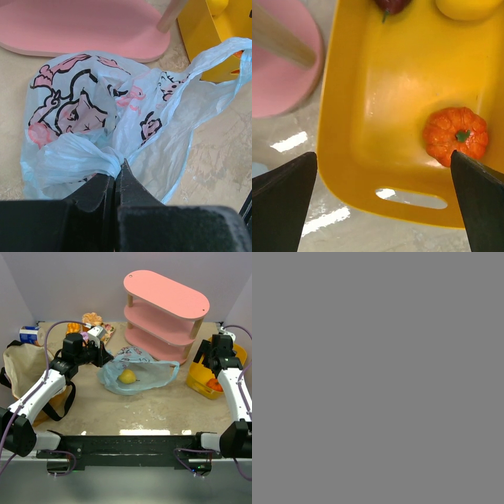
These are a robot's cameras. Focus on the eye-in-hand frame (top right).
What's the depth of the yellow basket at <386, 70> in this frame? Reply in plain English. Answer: Its depth is about 12.8 inches.
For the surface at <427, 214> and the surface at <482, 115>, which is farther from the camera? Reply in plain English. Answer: The surface at <482, 115> lies farther out.
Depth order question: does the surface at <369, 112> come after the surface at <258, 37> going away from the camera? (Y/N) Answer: Y
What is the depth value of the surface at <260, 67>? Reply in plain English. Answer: Somewhere near 12.2 inches.
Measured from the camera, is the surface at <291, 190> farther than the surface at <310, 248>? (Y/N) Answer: N
